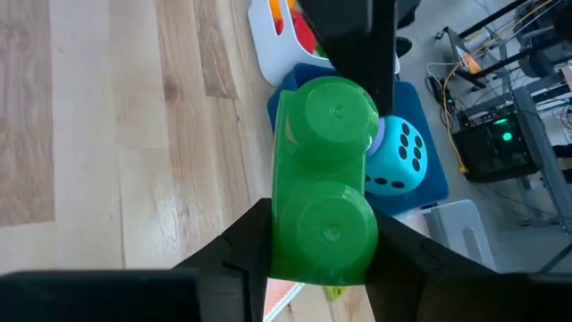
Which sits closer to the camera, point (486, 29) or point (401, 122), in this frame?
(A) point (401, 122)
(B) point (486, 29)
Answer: A
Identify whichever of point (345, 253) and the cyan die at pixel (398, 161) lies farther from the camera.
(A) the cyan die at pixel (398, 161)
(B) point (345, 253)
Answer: A
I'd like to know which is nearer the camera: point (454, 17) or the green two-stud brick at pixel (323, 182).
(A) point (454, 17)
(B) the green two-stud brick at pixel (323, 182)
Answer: B
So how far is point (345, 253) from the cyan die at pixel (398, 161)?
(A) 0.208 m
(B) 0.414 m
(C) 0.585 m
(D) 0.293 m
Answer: D
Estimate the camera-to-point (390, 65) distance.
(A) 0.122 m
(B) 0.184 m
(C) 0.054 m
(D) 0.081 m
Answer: A
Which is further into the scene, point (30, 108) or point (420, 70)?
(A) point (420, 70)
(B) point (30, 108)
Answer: A
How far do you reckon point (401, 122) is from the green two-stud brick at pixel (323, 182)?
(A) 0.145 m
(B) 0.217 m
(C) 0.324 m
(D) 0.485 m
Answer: C
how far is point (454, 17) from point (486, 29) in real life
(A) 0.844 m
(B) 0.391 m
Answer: B
